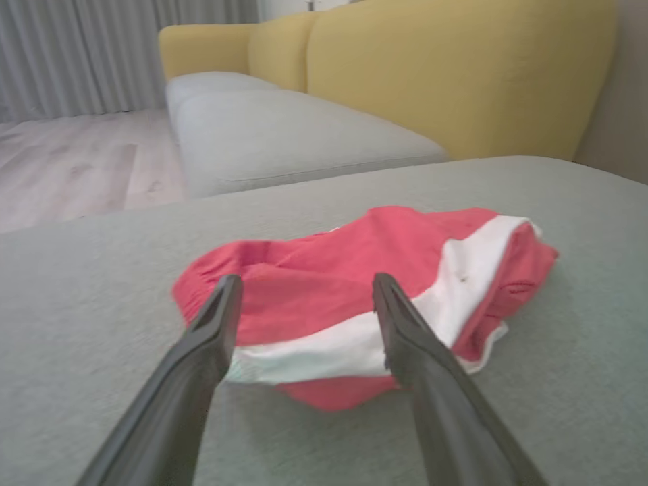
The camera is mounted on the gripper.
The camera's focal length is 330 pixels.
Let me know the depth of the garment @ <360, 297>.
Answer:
Depth: 16.0 cm.
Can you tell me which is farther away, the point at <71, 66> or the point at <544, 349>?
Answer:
That would be the point at <71, 66>.
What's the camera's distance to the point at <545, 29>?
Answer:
63.8 cm, roughly.
